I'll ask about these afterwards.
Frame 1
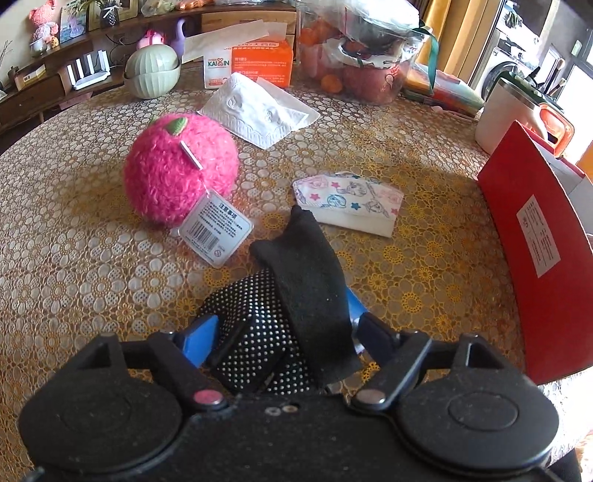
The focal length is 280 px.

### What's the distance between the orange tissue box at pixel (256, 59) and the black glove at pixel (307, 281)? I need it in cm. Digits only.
33

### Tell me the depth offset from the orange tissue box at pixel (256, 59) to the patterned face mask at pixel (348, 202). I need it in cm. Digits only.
-7

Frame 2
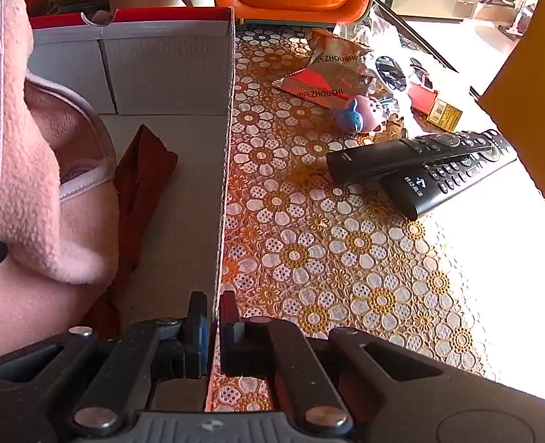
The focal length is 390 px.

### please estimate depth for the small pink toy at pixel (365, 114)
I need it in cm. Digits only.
32

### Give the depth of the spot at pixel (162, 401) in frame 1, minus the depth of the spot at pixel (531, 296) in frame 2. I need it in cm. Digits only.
-21

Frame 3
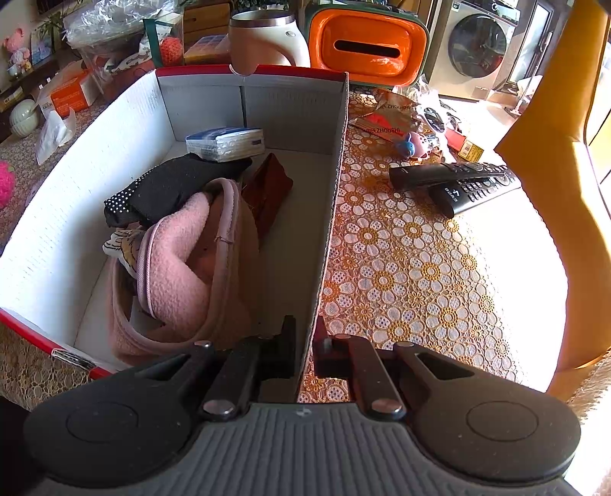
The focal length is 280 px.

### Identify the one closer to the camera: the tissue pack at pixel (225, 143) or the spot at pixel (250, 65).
tissue pack at pixel (225, 143)

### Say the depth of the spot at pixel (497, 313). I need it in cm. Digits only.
22

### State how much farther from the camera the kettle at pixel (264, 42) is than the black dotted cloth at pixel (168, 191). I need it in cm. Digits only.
10

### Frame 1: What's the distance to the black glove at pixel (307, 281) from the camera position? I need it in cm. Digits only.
16

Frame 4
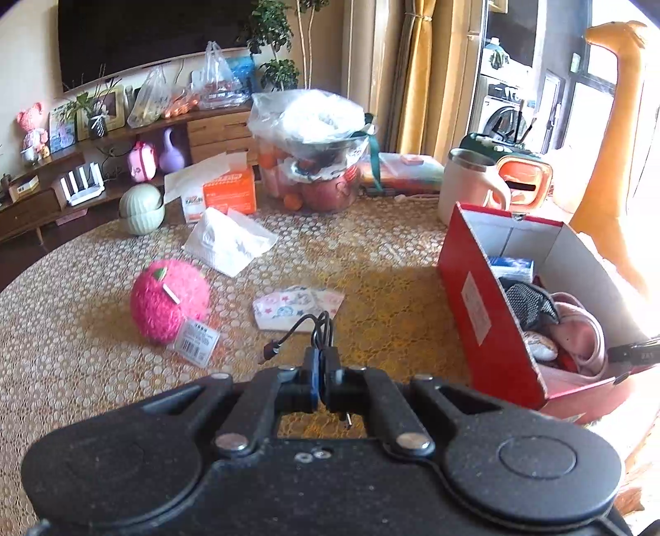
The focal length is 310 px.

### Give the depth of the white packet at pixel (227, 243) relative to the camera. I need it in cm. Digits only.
44

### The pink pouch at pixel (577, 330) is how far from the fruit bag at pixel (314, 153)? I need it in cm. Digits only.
45

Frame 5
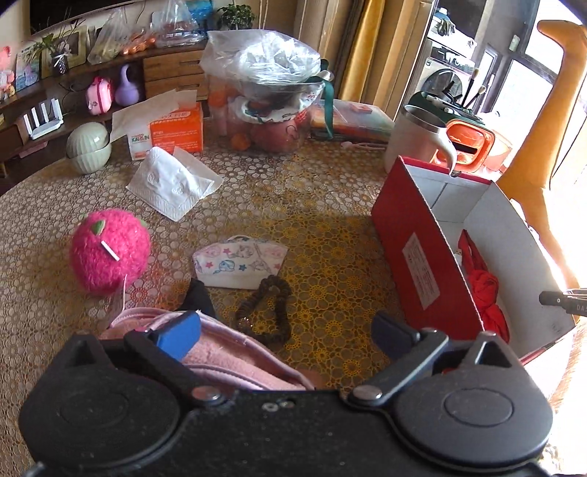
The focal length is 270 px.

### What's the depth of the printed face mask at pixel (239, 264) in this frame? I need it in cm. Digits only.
31

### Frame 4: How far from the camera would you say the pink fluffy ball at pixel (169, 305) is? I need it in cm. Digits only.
29

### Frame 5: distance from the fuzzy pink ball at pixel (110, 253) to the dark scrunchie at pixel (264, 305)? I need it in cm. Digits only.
16

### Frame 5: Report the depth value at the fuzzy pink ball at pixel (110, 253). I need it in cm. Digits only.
22

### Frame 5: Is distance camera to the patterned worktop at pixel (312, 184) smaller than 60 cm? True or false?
True.

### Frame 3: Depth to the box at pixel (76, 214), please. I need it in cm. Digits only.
18

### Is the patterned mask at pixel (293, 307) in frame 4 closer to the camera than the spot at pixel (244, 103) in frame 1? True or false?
False.

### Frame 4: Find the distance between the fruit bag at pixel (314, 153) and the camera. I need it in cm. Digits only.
46

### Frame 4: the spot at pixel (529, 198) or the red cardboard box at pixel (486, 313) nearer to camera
red cardboard box at pixel (486, 313)

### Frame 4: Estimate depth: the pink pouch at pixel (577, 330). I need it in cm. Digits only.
24

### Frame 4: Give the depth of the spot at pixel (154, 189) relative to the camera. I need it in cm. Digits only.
47

